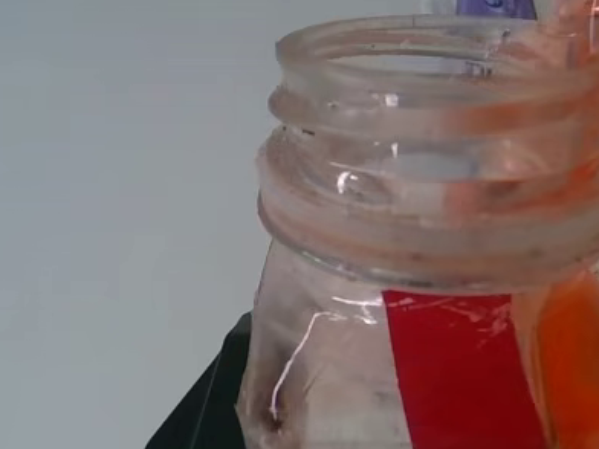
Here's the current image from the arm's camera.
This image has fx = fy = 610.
Prompt: How far from the camera would you say the spot at (202, 384) is? Use a full sentence.
Response: The depth at the spot at (202, 384) is 0.074 meters.

Prompt: Let me know the depth of the spot at (214, 370). Use a full sentence.
Response: The spot at (214, 370) sits 0.075 meters from the camera.

Prompt: What distance separates the spot at (222, 364) from the camera? Use a full sentence.
Response: The photo places the spot at (222, 364) at a depth of 0.075 meters.

Prompt: Along the viewing direction, how far away is the spot at (225, 347)? Use a full sentence.
Response: The spot at (225, 347) has a depth from the camera of 0.076 meters.

